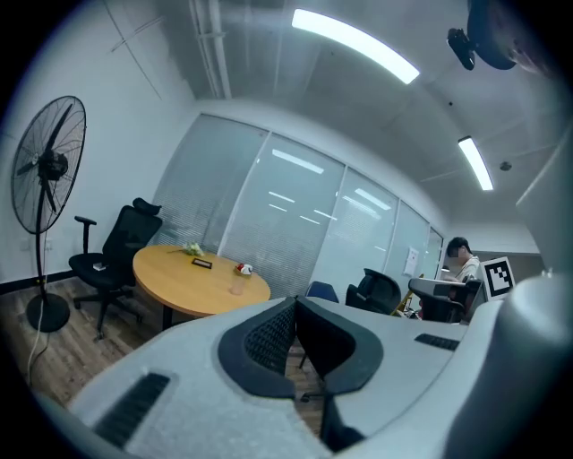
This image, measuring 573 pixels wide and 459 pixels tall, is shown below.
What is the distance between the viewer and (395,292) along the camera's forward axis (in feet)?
1.825

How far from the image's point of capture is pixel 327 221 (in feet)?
5.277

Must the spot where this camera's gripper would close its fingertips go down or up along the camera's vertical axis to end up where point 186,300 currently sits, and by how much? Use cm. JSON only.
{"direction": "down", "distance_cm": 26.8}

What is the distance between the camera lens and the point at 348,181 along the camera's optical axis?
5.513 ft

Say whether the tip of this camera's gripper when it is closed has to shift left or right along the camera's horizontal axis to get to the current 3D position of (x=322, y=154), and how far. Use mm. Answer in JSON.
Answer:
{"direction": "right", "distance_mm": 421}

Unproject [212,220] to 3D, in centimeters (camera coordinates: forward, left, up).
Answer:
(139.1, 87.1, 10.2)

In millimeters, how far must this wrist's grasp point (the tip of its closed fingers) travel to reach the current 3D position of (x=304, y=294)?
1612

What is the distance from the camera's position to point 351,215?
5.475ft

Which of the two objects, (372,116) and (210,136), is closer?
(210,136)

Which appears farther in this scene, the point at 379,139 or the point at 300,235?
the point at 379,139

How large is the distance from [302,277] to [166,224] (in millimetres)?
1751

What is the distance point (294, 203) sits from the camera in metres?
1.547

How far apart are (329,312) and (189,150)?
211.5 centimetres

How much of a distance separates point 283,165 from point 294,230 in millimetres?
802

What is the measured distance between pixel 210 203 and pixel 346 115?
2407mm

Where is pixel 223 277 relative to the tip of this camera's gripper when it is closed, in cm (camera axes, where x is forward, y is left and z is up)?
(78.5, 49.5, -29.2)

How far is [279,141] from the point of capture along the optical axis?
153.9 cm

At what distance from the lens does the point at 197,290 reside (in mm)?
605

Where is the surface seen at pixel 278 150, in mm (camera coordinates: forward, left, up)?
(1535, 143, 995)

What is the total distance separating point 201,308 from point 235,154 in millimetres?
1611

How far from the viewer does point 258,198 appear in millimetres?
1480

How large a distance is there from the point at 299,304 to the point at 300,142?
1894 millimetres

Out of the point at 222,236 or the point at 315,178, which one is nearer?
the point at 222,236

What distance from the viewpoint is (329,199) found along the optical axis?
1.624 meters

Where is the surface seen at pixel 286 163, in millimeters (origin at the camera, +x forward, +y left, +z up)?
(1547, 41, 810)
